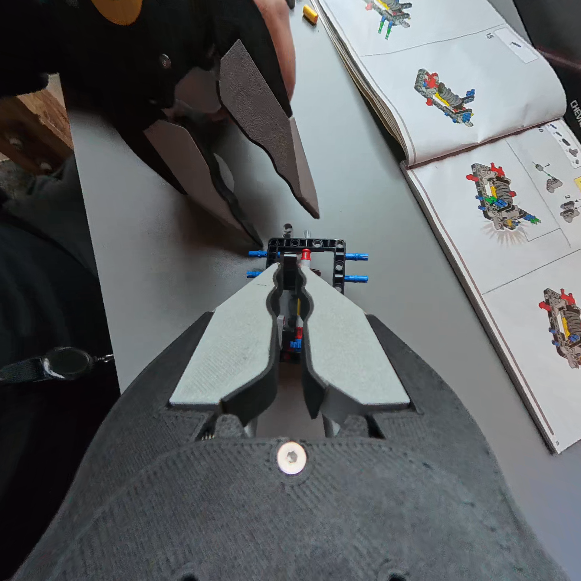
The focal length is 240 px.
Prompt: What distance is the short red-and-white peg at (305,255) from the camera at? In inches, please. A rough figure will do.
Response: I'd say 7 inches.

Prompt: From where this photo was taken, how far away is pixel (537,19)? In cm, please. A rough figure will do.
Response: I'd estimate 27 centimetres.

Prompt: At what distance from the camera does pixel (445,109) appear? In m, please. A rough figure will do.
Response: Estimated at 0.24 metres.

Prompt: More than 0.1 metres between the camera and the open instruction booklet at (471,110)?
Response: Yep.

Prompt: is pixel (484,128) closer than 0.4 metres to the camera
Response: Yep.

